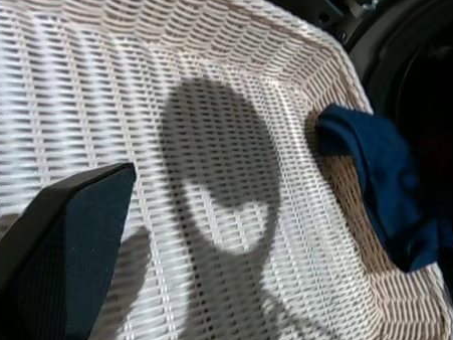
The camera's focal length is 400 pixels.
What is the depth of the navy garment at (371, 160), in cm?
38.1
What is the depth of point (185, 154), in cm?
28.1
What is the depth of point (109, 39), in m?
0.265
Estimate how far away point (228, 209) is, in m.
0.293
